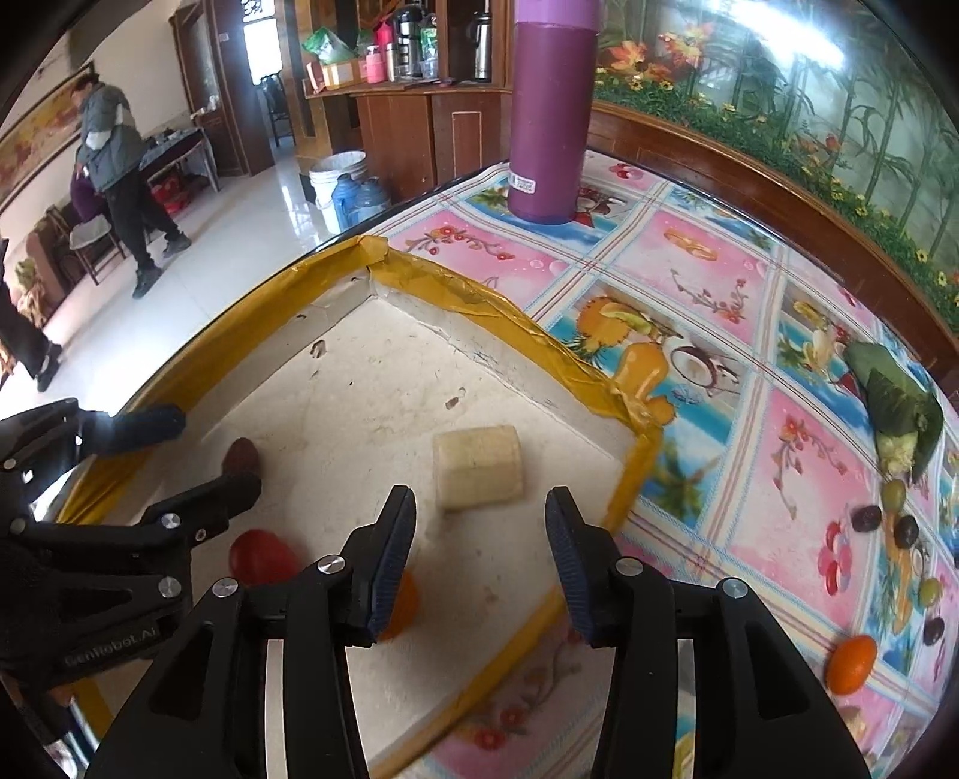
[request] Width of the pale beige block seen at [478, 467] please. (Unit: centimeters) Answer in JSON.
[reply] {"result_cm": 3.3}
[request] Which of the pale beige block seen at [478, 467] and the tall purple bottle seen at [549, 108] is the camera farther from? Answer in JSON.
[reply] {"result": "tall purple bottle"}
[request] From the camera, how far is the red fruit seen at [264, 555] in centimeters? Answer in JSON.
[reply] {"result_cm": 11.4}
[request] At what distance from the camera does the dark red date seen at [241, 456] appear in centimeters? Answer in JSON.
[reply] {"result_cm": 14.8}
